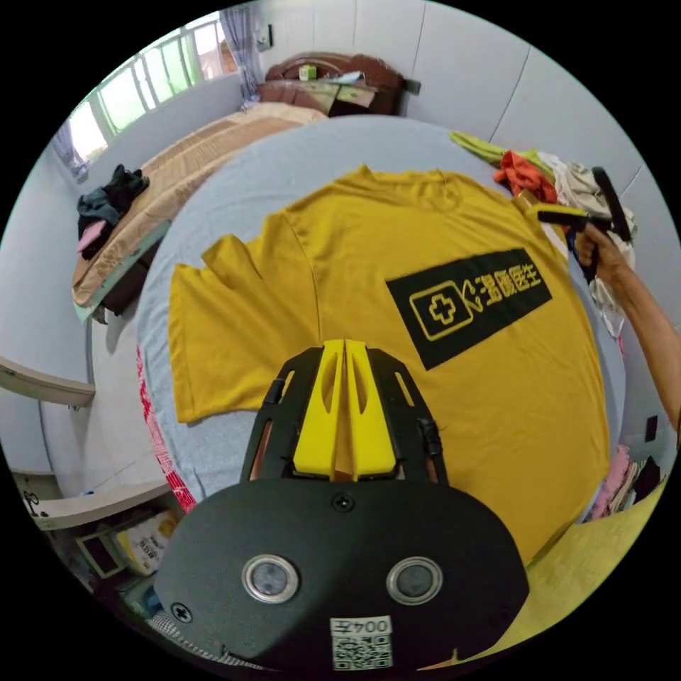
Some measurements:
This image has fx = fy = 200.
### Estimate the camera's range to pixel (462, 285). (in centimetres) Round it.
Roughly 27 cm from the viewpoint.

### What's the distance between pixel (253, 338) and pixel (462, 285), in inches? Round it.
12 in or so.

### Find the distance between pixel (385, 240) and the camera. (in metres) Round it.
0.28 m or so.

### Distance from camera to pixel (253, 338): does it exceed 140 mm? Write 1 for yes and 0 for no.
1

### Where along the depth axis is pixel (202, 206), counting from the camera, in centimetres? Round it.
Depth: 30 cm.

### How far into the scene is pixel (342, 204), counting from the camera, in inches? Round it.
Close to 12 in.

